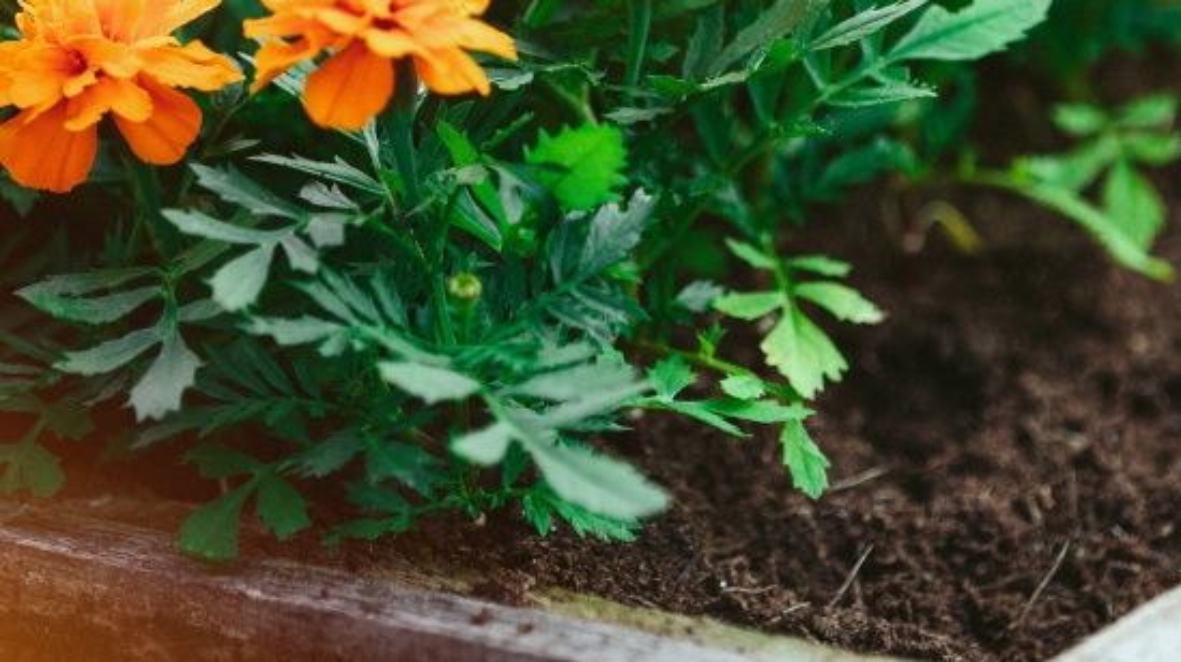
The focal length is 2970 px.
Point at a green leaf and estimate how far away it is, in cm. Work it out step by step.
Pixel: (975, 26)
Edge pixels: (891, 54), (1050, 1)
Size in the image = √((1050 - 891)² + (54 - 1)²) = 168 px
True size ≈ 3.2 cm
Depth = focal length × true size / size in the image = 2970 × 3.2 / 168 = 56.6 cm
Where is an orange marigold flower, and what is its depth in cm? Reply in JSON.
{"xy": [379, 18], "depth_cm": 49.9}
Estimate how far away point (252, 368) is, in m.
0.558
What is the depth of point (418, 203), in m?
0.536
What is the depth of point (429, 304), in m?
0.543
